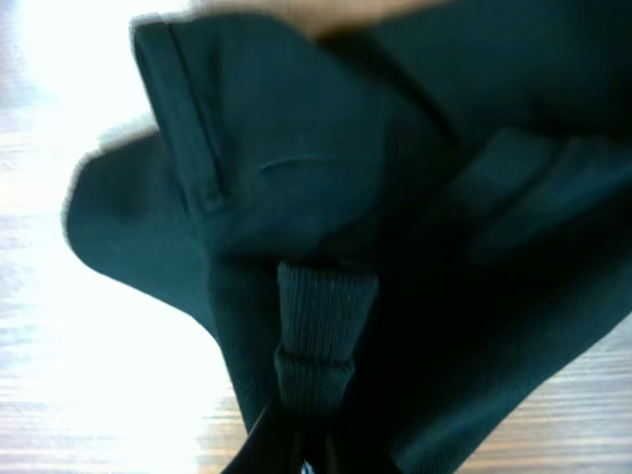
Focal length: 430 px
what is distance of the point at <315, 399> to the camera
I need it in inches.
3.0 in

Could you figure out which of the point at <61, 227> and the point at <529, 29> is farther away?
the point at <61, 227>

distance camera the point at <485, 204>
I need it in inches.
8.1 in

Find the depth of the point at <427, 142>. I need it in inches.
7.7 in

In terms of depth, which comes first from the camera: the point at <161, 213> or the point at <105, 306>?
the point at <161, 213>

what's the real distance the point at <315, 399> to the point at <427, 142>
I need it in inches.
5.9 in

